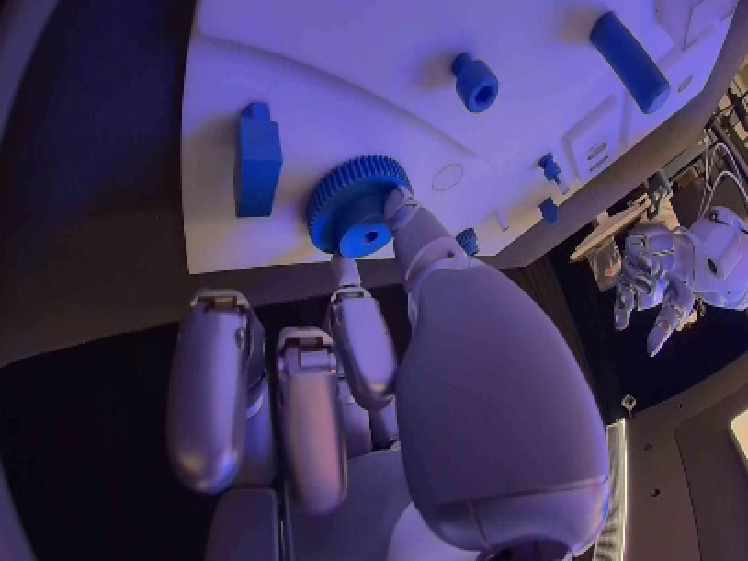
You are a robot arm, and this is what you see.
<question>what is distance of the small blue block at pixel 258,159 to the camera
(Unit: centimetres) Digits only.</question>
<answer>5.6</answer>
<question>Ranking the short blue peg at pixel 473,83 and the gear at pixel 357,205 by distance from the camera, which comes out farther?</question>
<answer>gear</answer>
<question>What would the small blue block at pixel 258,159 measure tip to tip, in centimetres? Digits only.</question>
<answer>3.1</answer>
